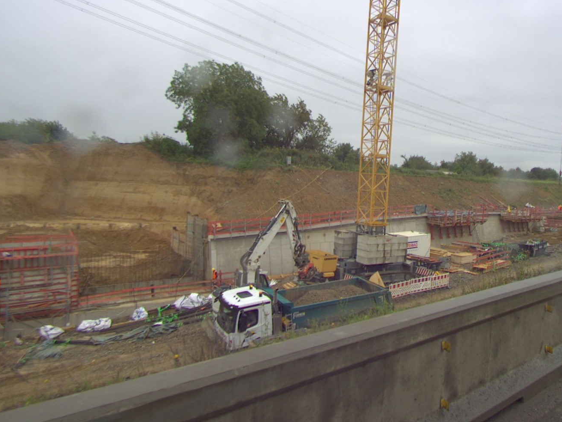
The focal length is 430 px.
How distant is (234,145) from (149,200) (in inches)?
556

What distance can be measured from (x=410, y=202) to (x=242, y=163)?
23605 mm

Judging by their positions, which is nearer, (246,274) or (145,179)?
(246,274)

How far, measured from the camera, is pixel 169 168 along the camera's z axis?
189 feet

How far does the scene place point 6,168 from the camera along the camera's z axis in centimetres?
5114

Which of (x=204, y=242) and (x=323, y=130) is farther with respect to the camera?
(x=323, y=130)

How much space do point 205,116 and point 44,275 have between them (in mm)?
33154

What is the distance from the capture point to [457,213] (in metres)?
52.7

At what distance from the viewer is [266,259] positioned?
1556 inches

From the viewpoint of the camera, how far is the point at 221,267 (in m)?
37.0

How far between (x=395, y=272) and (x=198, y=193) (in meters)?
30.0

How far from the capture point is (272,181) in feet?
164

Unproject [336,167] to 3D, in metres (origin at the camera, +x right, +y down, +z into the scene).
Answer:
(8.12, -6.05, 60.67)

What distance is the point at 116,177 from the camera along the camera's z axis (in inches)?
2242

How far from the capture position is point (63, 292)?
2850cm

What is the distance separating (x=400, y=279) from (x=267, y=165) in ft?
89.6

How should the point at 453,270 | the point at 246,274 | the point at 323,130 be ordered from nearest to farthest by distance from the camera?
the point at 246,274 < the point at 453,270 < the point at 323,130

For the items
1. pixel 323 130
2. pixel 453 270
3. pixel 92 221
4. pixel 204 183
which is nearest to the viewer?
pixel 453 270

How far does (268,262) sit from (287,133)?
34747 mm

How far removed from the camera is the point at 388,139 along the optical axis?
31.6m

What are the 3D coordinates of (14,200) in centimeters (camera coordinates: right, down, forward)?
(-2839, -115, 4875)

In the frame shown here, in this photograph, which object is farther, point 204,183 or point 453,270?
point 204,183

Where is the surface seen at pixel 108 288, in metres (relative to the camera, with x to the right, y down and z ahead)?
(-13.15, 5.74, 34.55)
